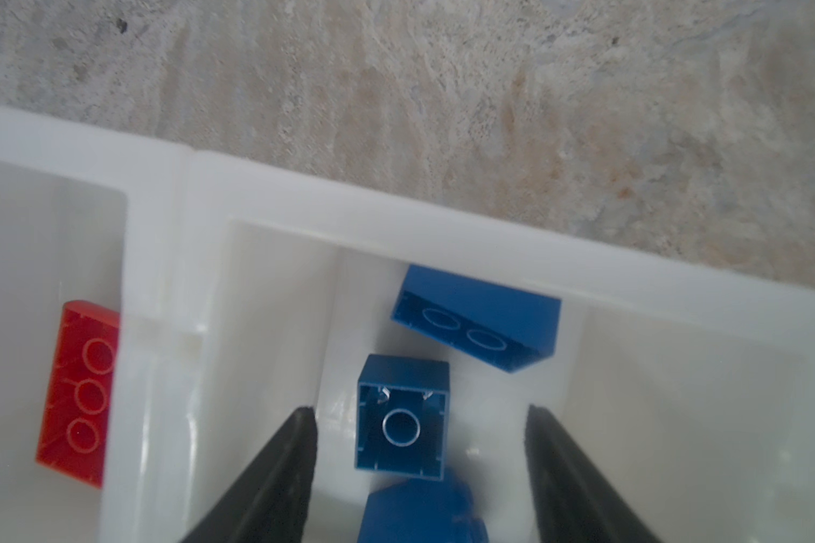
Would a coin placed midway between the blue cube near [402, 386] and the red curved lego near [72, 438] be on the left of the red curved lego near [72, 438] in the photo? no
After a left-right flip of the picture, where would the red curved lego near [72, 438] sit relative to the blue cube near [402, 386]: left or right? right
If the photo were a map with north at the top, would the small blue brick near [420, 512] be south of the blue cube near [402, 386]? yes
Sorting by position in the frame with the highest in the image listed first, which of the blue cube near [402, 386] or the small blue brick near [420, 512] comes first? the blue cube
